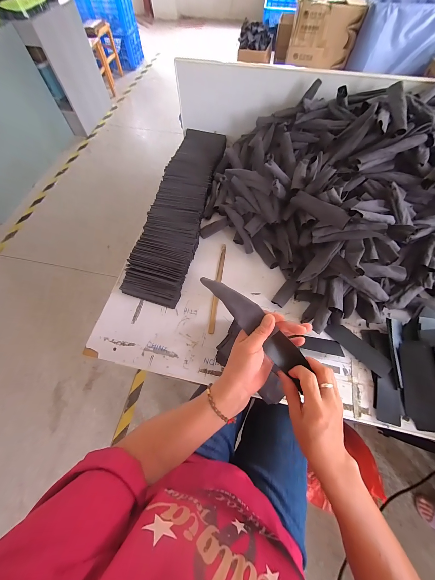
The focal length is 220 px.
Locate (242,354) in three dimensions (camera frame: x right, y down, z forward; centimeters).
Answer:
(3.6, 9.4, 31.6)

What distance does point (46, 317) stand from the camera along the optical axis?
157.9 cm

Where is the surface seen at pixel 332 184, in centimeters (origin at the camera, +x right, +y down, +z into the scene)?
(26.8, -24.7, 50.4)

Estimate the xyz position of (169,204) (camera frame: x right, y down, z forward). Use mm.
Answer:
(-149, -267, 678)

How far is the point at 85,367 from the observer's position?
1.233 m

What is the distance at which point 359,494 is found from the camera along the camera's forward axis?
10.66 inches

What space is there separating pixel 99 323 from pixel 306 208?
584mm

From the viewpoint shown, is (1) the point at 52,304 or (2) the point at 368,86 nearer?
(2) the point at 368,86

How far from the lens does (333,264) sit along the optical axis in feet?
1.635

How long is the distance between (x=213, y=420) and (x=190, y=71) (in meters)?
1.000

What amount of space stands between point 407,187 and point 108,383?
150.0 centimetres

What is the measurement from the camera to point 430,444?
0.495 metres

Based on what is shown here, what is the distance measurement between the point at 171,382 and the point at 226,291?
1.042 meters

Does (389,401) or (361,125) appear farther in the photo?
(361,125)

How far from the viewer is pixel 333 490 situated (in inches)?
10.87

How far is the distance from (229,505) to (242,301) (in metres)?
0.296

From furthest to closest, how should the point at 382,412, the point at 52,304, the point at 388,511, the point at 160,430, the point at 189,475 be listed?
the point at 52,304, the point at 388,511, the point at 382,412, the point at 189,475, the point at 160,430

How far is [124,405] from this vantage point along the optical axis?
1.139m

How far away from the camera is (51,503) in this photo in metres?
0.241

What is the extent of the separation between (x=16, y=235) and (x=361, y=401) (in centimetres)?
245.5

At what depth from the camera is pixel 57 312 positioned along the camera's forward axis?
1.526 meters

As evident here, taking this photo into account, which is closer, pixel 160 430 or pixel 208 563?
pixel 208 563

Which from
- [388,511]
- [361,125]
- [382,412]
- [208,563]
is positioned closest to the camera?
[208,563]
